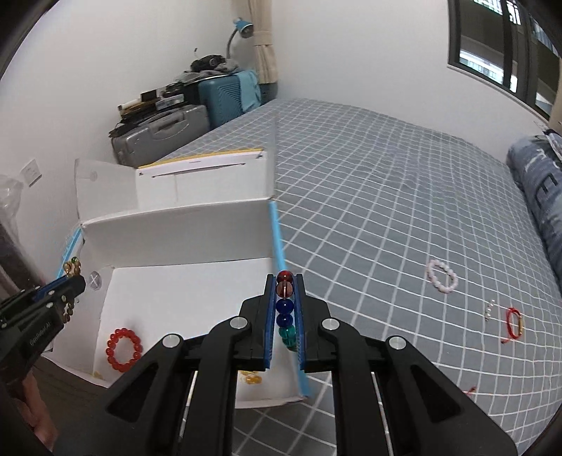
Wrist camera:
### Looking at this photo, is the spot at pixel (233, 92) or the spot at pixel (365, 266) farther from where the picture was taken? Use a full sentence.
Between the spot at pixel (233, 92) and the spot at pixel (365, 266), the object deeper in the scene is the spot at pixel (233, 92).

### From this vantage point, how far off is the spot at pixel (208, 104)? Use a full sentence.
The estimated depth of the spot at pixel (208, 104) from the camera is 879 millimeters.

### I'd like to know which is nearer the camera: the spot at pixel (306, 323) or the spot at pixel (137, 207). Use a full sentence.
The spot at pixel (306, 323) and the spot at pixel (137, 207) differ in depth, and the closer of them is the spot at pixel (306, 323).

### What depth does the camera see the spot at pixel (437, 248) at? Use a full sentence.
The camera depth at the spot at pixel (437, 248) is 378 millimeters.

